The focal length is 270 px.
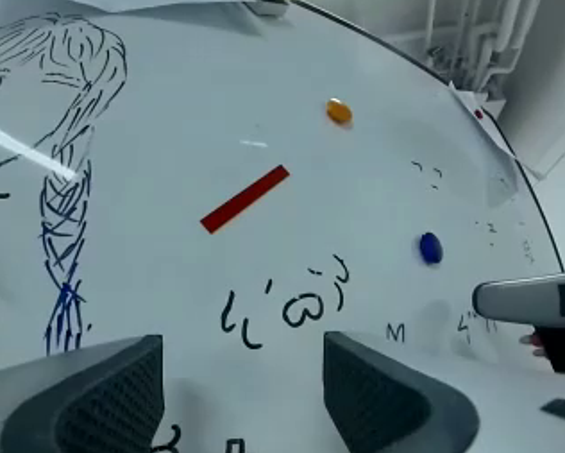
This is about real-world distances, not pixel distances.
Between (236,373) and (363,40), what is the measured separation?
0.540 metres

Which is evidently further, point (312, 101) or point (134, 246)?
point (312, 101)

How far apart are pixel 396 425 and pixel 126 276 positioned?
0.127 meters

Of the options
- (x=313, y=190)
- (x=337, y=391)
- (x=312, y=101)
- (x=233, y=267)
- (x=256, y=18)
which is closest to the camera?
(x=337, y=391)

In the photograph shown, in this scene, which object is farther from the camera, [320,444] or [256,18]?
[256,18]

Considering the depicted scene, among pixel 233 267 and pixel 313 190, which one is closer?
pixel 233 267

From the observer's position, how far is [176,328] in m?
0.125

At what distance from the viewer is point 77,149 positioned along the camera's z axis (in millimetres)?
131

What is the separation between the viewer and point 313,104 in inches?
10.06

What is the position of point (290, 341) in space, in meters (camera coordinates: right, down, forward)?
(0.005, 0.066, 0.151)

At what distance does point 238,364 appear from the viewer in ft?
0.435

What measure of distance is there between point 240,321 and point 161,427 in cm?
6.6

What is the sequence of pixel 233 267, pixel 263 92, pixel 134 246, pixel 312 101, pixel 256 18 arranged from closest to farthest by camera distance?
pixel 134 246, pixel 233 267, pixel 263 92, pixel 312 101, pixel 256 18

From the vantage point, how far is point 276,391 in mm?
136

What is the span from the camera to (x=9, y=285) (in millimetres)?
91

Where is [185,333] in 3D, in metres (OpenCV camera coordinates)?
(-0.048, 0.055, 0.126)

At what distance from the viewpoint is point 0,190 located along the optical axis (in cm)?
10.1

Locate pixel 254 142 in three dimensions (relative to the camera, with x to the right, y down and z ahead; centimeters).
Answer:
(-2.0, -6.4, 19.9)

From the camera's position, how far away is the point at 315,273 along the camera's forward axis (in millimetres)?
177

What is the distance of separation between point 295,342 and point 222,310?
0.154ft

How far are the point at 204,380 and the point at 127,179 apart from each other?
0.389ft

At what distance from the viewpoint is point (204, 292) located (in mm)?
139

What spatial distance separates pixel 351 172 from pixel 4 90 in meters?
0.284
